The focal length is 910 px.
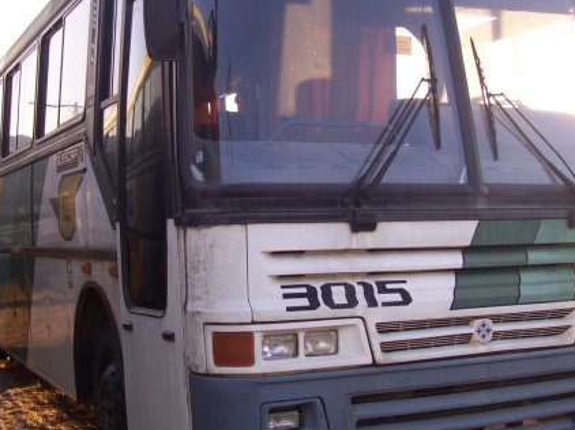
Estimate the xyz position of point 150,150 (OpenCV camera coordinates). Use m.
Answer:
(-0.65, -0.31, 4.30)

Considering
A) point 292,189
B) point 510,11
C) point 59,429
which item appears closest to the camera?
point 292,189

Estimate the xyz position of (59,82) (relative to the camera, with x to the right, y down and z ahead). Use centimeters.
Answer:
(-161, -94, 640)

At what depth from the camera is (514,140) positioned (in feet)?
14.7

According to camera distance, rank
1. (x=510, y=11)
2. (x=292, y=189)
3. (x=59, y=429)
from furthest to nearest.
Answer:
1. (x=59, y=429)
2. (x=510, y=11)
3. (x=292, y=189)

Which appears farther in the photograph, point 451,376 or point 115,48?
point 115,48

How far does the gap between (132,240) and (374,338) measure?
52.2 inches

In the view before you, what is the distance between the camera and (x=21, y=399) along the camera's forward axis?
8273 mm

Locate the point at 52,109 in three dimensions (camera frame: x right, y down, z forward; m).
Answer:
(-1.69, -0.76, 6.53)

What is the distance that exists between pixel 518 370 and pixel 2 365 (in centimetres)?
769

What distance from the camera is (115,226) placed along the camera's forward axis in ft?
15.6

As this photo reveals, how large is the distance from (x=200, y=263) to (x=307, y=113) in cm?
89

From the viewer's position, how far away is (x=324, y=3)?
4331mm

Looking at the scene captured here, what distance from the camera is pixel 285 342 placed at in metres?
3.84

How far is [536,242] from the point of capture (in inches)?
171

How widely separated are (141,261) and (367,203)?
1.17 metres

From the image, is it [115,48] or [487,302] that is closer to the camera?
[487,302]

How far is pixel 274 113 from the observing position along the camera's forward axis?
161 inches

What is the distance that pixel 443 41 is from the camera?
4400mm

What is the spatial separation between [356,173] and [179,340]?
3.49ft

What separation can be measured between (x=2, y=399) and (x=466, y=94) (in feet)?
18.7

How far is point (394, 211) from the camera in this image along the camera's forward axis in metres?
4.01

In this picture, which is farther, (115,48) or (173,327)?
(115,48)
